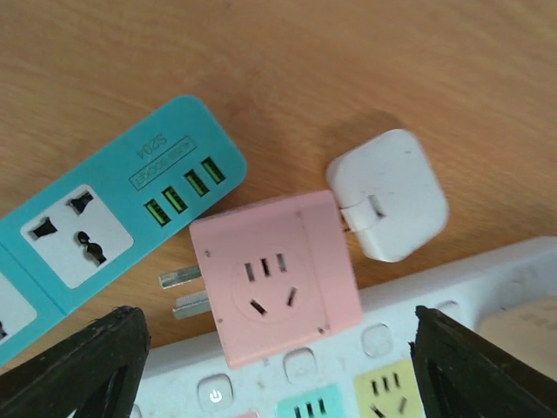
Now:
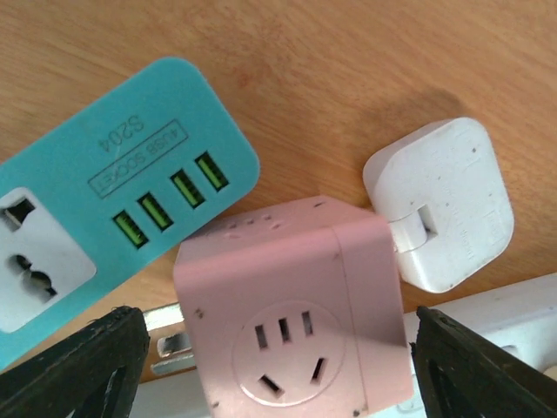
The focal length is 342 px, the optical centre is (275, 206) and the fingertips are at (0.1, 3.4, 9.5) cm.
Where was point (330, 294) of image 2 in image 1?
[295, 241]
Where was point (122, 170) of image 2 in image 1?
[151, 170]
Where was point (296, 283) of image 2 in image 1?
[271, 233]
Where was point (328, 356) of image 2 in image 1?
[298, 287]
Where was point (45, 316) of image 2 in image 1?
[97, 276]
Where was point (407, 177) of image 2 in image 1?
[357, 172]
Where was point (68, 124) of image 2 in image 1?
[116, 141]
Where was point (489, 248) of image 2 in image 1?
[430, 227]
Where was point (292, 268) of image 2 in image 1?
[268, 222]
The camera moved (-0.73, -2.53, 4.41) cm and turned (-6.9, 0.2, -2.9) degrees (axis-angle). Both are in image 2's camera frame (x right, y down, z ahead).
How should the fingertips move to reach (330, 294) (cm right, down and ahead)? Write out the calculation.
In image 1: (295, 241)
Lens distortion: small
With the camera's turn undone = (295, 241) rotated by (6.9, -0.2, 2.9) degrees = (293, 201)
Disparity in y = 201 - 294 = -93 px
Pixels from centre = 201 - 206 = -5 px
Depth = (focal length * move down - pixels from centre * move ahead) / disparity = (342 * (-2.53) - (-5) * 4.41) / (-93) = (-865.26 - (-22.05)) / (-93) = -843.21 / (-93) = 9.1 cm
Right of the camera = (x - centre x) * depth / focal length = (330 - 275) * 9.1 / 342 = 1.5 cm
Down from the camera = (y - centre y) * depth / focal length = (294 - 206) * 9.1 / 342 = 2.3 cm
Offset = (right, down, depth) - fingertips = (1.5, 2.3, 9.1) - (0.1, 3.4, 9.5) = (1.4, -1.1, -0.4) cm
Is that point where the fingertips would close? maybe
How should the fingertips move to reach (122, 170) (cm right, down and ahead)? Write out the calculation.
In image 1: (151, 170)
Lens distortion: small
With the camera's turn undone = (151, 170) rotated by (6.9, -0.2, 2.9) degrees = (150, 121)
Disparity in y = 121 - 170 = -49 px
Pixels from centre = 121 - 206 = -85 px
Depth = (focal length * move down - pixels from centre * move ahead) / disparity = (342 * (-2.53) - (-85) * 4.41) / (-49) = (-865.26 - (-374.85)) / (-49) = -490.41 / (-49) = 10.0 cm
Right of the camera = (x - centre x) * depth / focal length = (122 - 275) * 10.0 / 342 = -4.5 cm
Down from the camera = (y - centre y) * depth / focal length = (170 - 206) * 10.0 / 342 = -1.1 cm
Offset = (right, down, depth) - fingertips = (-4.5, -1.1, 10.0) - (0.1, 3.4, 9.5) = (-4.6, -4.5, 0.5) cm
Is that point where the fingertips would close? no
